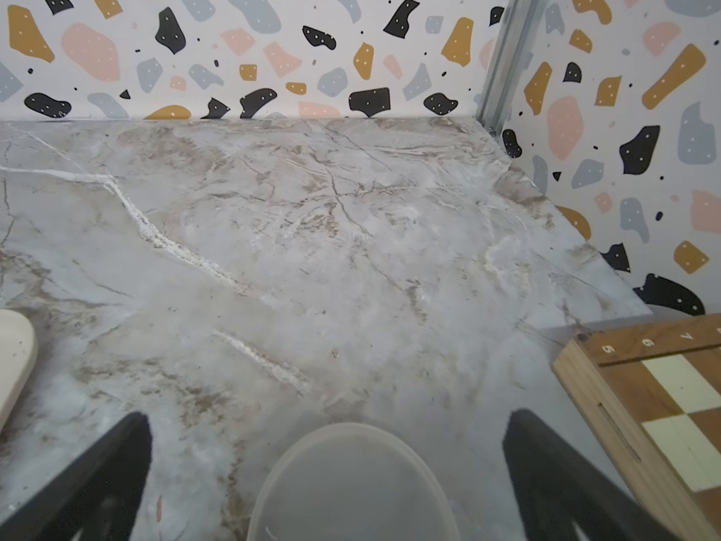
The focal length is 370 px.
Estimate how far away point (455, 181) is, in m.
0.360
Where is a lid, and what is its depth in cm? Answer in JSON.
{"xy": [350, 492], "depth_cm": 16.5}
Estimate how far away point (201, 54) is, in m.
0.430
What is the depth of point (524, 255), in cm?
28.6
